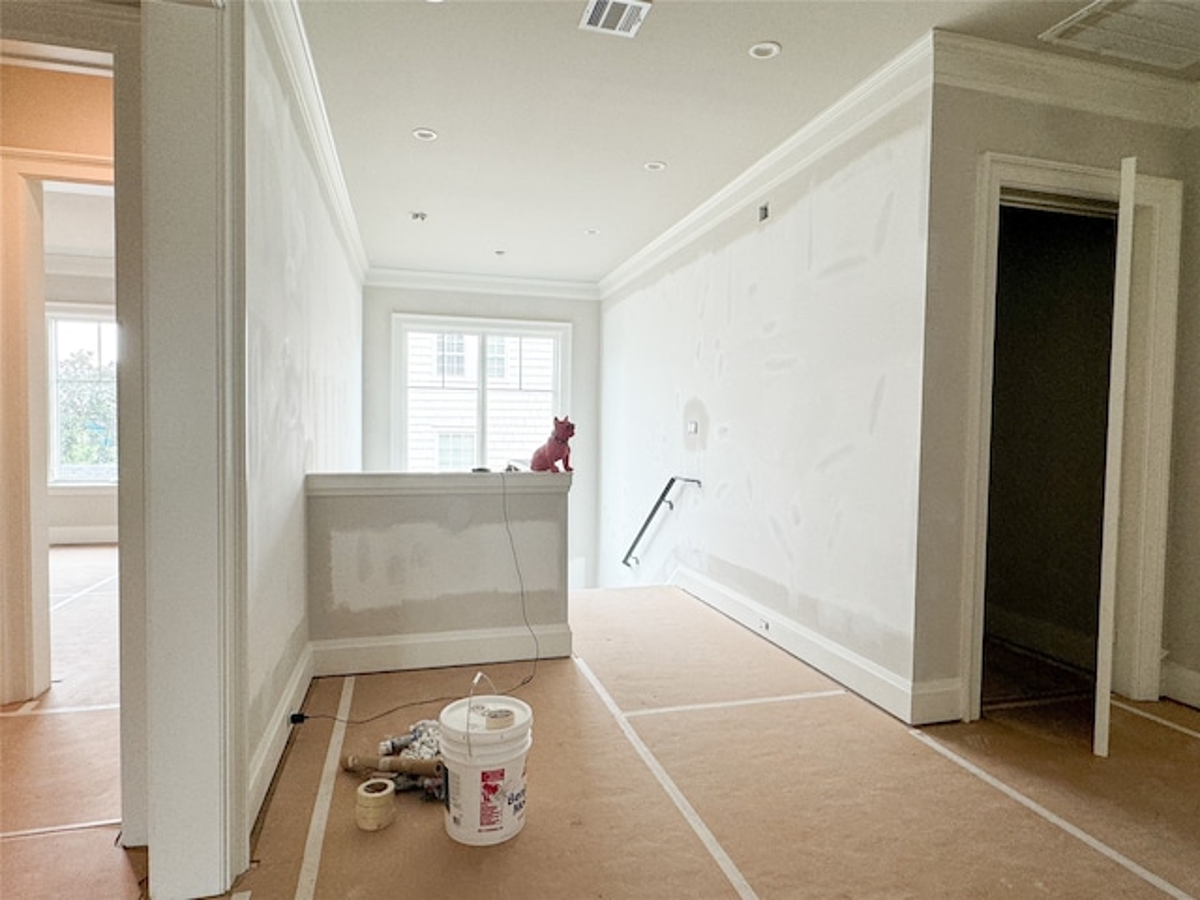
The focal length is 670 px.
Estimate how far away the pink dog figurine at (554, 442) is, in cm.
385.0
